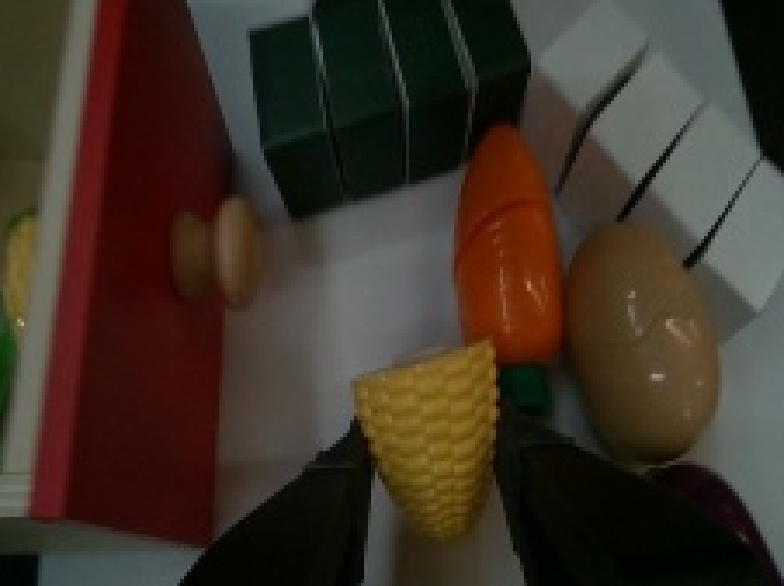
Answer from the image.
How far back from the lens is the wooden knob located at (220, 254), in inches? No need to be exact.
It's 5 in away.
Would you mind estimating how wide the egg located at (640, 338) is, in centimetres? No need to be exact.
Maybe 4 cm.
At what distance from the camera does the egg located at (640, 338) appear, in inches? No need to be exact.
Roughly 6 in.
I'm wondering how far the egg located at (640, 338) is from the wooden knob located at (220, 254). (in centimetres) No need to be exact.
Straight line: 11 cm.
